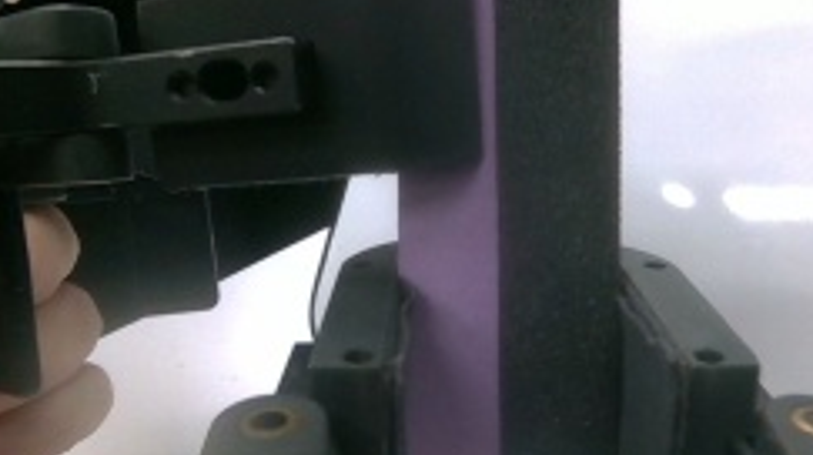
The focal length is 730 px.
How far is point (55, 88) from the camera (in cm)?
8.5
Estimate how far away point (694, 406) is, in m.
0.070
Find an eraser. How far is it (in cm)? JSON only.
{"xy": [506, 195], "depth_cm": 8.1}
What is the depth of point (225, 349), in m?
0.418
